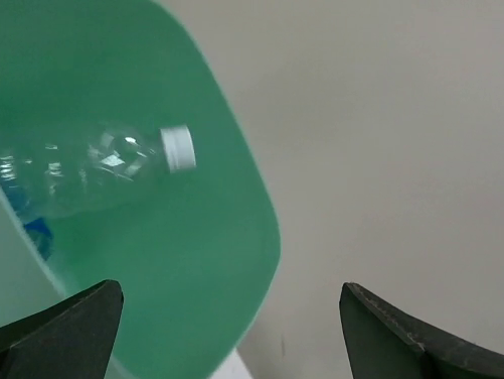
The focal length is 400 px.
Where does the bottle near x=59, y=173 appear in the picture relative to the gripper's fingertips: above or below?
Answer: above
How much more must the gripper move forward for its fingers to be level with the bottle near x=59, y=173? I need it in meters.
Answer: 0.159
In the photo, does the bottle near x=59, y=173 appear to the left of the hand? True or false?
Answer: true
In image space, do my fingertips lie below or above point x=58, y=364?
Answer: above
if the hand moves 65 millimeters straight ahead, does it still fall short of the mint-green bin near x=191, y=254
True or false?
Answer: true
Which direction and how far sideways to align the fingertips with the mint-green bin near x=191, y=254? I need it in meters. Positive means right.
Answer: -0.039
